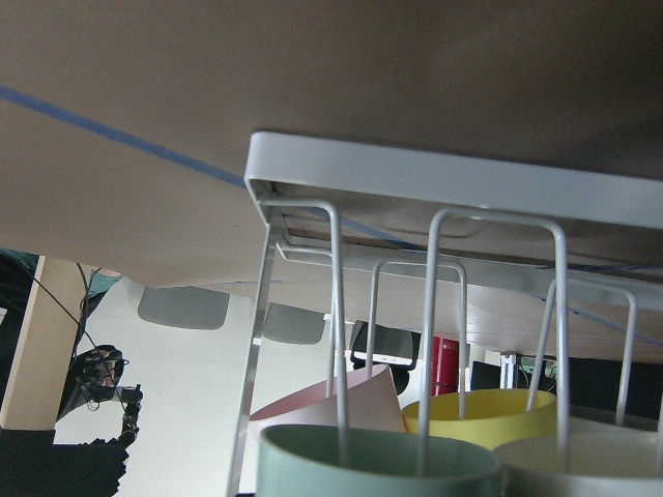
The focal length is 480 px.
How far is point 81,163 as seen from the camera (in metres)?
0.191

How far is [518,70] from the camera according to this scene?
0.321ft

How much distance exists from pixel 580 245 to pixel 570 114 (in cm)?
11.9

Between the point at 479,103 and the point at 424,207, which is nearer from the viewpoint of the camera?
the point at 479,103

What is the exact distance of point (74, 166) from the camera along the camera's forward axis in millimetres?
196

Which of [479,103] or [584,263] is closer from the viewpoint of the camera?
[479,103]

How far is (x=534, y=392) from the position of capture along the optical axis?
23.9 centimetres

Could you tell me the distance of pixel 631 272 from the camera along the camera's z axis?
0.248 metres

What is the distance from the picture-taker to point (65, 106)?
0.142 m

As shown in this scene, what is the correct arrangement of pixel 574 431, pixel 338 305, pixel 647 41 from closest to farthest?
pixel 647 41
pixel 338 305
pixel 574 431

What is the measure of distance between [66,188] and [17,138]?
61 millimetres

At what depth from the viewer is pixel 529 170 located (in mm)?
136

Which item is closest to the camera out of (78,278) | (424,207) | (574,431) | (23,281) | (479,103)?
(479,103)

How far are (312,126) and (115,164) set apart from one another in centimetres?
9.4

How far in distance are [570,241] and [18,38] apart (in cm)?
20.5

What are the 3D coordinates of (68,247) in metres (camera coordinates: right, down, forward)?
(-0.227, -0.003, 0.415)

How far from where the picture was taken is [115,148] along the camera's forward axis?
0.171m

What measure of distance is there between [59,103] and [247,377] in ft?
0.372

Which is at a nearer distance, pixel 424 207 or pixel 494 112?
pixel 494 112

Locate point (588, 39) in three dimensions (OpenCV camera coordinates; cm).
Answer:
(4.6, -3.8, 8.7)

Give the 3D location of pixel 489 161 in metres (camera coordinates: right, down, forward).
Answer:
(0.045, -0.026, 0.137)

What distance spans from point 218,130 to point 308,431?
0.107 m

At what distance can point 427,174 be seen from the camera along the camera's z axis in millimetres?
137
